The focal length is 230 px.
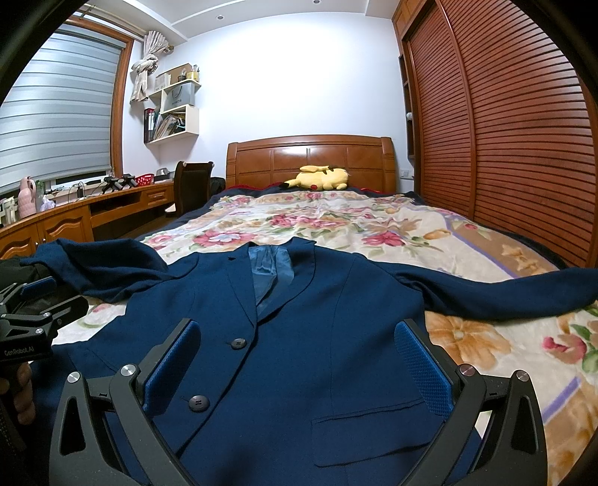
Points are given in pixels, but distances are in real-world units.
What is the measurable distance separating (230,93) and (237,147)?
1.767 ft

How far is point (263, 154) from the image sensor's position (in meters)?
1.706

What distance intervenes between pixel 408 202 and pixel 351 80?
118.1 cm

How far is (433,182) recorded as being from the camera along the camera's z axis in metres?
1.182

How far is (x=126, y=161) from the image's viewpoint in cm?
148.9

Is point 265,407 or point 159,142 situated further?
point 159,142

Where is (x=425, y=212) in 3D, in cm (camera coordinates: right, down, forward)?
(44.3, -12.4, 72.0)

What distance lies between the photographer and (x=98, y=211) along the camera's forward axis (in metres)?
0.975

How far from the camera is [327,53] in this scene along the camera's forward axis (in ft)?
4.808

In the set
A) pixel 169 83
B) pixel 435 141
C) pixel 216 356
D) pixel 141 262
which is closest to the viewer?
pixel 216 356

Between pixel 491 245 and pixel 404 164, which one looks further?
pixel 404 164

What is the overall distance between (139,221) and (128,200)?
0.172m

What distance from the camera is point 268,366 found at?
0.692ft

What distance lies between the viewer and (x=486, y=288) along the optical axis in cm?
26.0

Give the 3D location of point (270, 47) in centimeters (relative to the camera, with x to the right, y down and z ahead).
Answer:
(-23.6, -176.4, 148.3)

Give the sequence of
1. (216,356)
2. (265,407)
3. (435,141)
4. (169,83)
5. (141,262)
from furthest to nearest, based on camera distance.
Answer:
(169,83) > (435,141) > (141,262) > (216,356) > (265,407)

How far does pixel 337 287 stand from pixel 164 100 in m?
2.204

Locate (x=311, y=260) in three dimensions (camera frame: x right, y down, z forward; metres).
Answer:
(0.026, 0.022, 0.425)

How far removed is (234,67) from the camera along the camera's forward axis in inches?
61.48

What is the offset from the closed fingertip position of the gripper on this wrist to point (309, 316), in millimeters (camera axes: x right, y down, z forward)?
(14, 52, 166)

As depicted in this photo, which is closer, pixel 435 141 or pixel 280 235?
pixel 280 235

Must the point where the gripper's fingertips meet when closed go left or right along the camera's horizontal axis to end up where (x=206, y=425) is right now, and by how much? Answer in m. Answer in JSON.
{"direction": "left", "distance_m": 0.073}

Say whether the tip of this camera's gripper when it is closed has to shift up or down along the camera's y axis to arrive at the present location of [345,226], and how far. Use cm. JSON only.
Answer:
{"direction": "up", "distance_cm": 10.8}

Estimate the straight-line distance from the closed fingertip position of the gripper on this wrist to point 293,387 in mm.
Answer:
101

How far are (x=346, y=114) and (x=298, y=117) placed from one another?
38.8cm

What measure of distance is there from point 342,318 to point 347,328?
23mm

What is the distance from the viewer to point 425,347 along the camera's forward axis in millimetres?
78
